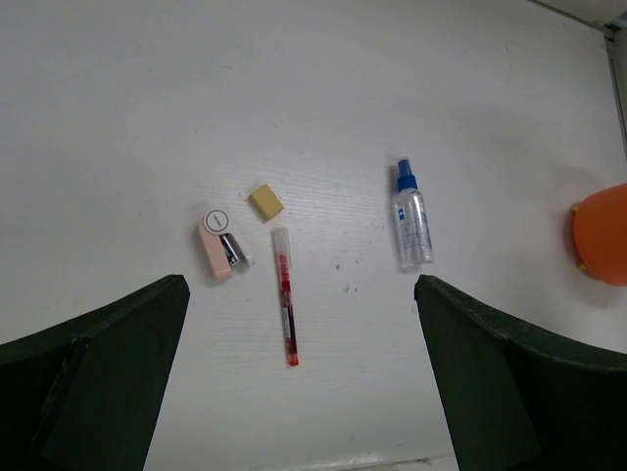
(1) will need to grip the tan eraser located at 265,203, how wide is it
Solution: Something like 1.0 in.
(2) What depth does the camera see the red pen located at 284,309 at?
Solution: Approximately 15.3 in.
